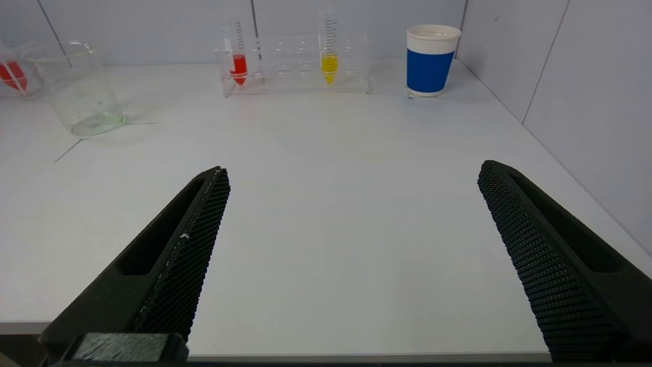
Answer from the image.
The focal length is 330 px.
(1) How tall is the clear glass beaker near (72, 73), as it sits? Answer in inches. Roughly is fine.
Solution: It's 4 in tall.
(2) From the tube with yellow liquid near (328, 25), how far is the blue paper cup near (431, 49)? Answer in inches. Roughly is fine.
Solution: The distance is about 6 in.
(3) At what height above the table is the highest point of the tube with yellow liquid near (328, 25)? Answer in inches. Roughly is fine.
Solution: It reaches 4 in.
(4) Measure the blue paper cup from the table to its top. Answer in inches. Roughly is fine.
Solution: It's 3 in tall.
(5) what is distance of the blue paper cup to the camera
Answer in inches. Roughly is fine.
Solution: Roughly 18 in from the viewpoint.
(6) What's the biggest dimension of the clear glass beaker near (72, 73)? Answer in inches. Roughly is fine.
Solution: Roughly 6 in at its longest.
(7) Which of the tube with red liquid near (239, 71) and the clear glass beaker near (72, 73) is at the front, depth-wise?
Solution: The clear glass beaker is closer.
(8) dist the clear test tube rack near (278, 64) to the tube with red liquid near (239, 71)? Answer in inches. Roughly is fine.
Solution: The distance is about 5 in.
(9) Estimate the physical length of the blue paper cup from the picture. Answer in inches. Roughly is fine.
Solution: Around 4 in long.
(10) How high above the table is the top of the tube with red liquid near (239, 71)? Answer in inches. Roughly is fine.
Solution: It reaches 4 in.
